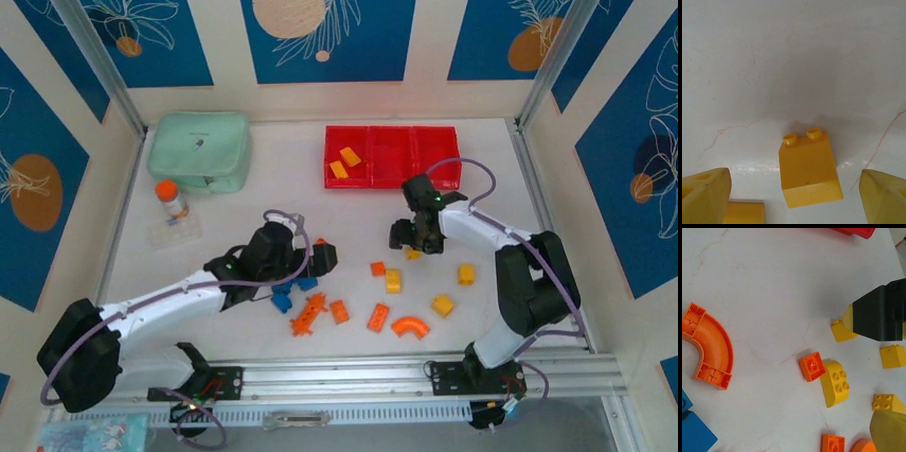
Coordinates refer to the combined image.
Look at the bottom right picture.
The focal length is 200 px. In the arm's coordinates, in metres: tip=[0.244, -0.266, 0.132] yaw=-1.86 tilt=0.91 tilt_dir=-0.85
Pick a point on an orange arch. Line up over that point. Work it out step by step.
Orange arch: pixel (708, 345)
Where the gripper would land: (703, 414)
Offset right in the picture ≈ -0.004 m
Offset up in the picture ≈ 0.063 m
Picture right, in the arm's axes = (cos(yaw), sin(yaw)) = (cos(-1.86), sin(-1.86)) = (-0.285, -0.958)
Picture up, in the arm's axes = (-sin(yaw), cos(yaw)) = (0.958, -0.285)
Move = offset right · picture right + offset up · picture up = -0.004 · (-0.285, -0.958) + 0.063 · (0.958, -0.285) = (0.061, -0.014) m
New position = tip + move = (0.244, -0.266) + (0.061, -0.014) = (0.305, -0.280) m
Length of the move = √(0.061² + (-0.014)²) = 0.063 m
Lined up already (within 0.02 m)? 0.063 ≥ 0.02, so no
